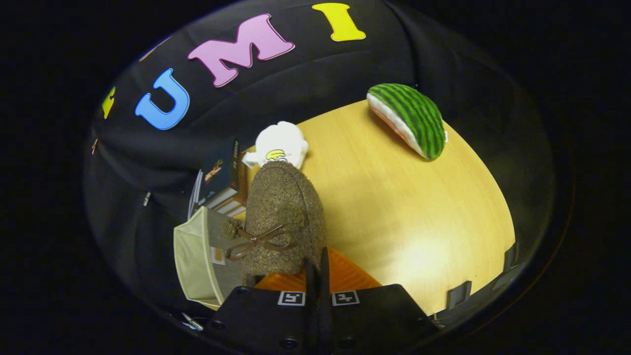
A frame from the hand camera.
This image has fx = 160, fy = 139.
The distance from the camera to the white plush toy near (278, 144) is 16.2 in.
When the spot at (237, 275) and the cream storage box near (197, 256) are compared by distance to the camera, the closer is the spot at (237, 275).
The distance from the camera to the wooden table near (395, 206) is 12.3 in.
